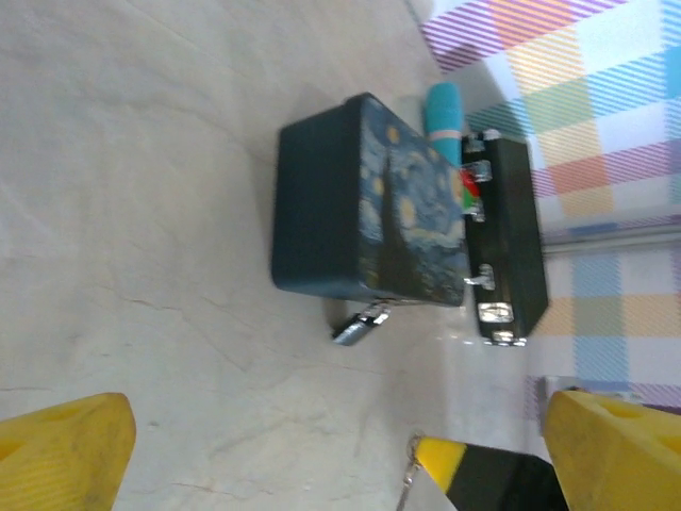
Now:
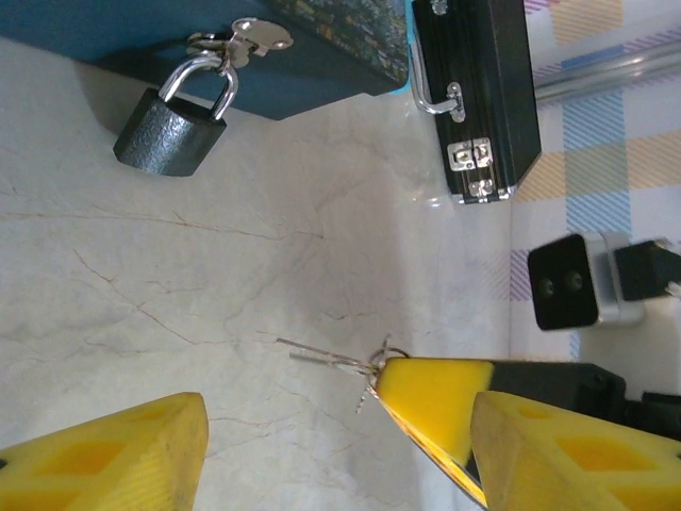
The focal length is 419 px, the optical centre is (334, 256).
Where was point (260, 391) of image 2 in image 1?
[371, 464]
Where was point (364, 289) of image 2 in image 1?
[424, 405]
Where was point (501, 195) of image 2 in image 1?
[518, 342]
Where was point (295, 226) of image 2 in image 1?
[392, 366]
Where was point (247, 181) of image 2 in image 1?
[374, 342]
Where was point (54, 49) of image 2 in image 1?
[320, 295]
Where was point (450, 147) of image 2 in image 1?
[481, 305]
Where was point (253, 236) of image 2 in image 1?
[374, 373]
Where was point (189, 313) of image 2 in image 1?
[348, 415]
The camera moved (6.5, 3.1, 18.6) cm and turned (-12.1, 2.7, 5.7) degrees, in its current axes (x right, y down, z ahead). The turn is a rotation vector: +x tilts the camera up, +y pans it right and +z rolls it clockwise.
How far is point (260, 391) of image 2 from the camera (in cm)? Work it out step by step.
In image 1: (371, 464)
Lens distortion: small
With the camera's turn undone = (371, 464) rotated by (12.1, -2.7, -5.7) degrees = (364, 359)
Disparity in x = 364 - 260 = 104 px
Pixels from centre = 364 - 334 = 30 px
Depth = (focal length × move right - pixels from centre × move ahead) / disparity = (419 × 6.5 - 30 × 18.6) / 104 = (2723.5 - 558) / 104 = 2165.5 / 104 = 20.8 cm
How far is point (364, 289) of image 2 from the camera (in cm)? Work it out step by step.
In image 1: (424, 405)
Lens distortion: small
With the camera's turn undone = (424, 405) rotated by (12.1, -2.7, -5.7) degrees = (409, 302)
Disparity in x = 409 - 364 = 45 px
Pixels from centre = 409 - 334 = 75 px
Depth = (focal length × move right - pixels from centre × move ahead) / disparity = (419 × 6.5 - 75 × 18.6) / 45 = (2723.5 - 1395) / 45 = 1328.5 / 45 = 29.5 cm
